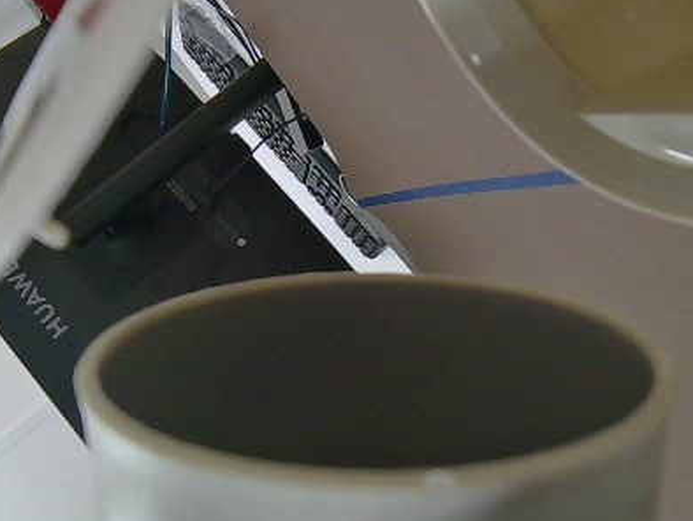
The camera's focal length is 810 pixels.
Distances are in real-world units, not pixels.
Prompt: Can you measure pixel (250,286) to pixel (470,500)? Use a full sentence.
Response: Taking depth into account, pixel (250,286) and pixel (470,500) are 2.9 inches apart.

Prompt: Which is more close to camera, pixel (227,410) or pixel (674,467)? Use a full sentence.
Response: Of the two, pixel (227,410) and pixel (674,467), the one nearest the camera is pixel (227,410).

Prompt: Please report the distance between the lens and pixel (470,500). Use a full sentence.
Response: The estimated depth of pixel (470,500) from the camera is 3.3 inches.

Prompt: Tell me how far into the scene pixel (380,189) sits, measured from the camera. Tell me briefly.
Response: Measured from the camera, pixel (380,189) is 28.1 inches away.

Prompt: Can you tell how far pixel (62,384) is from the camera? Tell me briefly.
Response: Measured from the camera, pixel (62,384) is 30.5 inches away.

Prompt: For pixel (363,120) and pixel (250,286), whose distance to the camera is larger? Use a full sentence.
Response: Of pixel (363,120) and pixel (250,286), the one with the larger depth is pixel (363,120).

